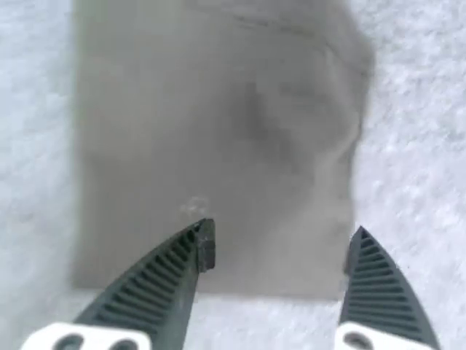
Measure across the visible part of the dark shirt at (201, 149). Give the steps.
Physical span ≈ 16.3 cm
Edge pixels: (74, 149), (355, 150)
Span in the image = √((355 - 74)² + (150 - 149)²) = 281 px
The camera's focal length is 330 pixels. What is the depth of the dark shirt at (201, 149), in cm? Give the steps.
Distance from the camera = focal length × physical span / span in the image = 330 × 16.3 / 281 = 19.1 cm
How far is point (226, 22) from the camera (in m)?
0.18
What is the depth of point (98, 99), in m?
0.17
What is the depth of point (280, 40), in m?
0.19
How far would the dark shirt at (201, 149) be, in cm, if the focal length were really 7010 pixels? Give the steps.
Distance from the camera = focal length × physical span / span in the image = 7010 × 16.3 / 281 = 406.6 cm
